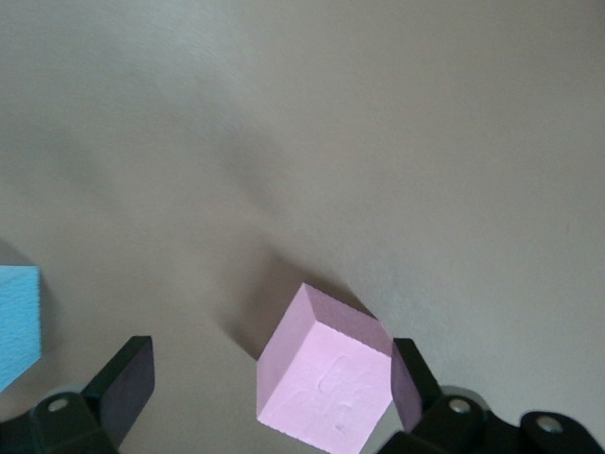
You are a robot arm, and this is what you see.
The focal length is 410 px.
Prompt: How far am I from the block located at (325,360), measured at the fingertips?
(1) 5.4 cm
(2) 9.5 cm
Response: 1

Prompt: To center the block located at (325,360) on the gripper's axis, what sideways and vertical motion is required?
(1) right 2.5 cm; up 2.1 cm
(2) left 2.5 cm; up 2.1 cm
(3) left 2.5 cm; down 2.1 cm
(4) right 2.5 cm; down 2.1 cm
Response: 4

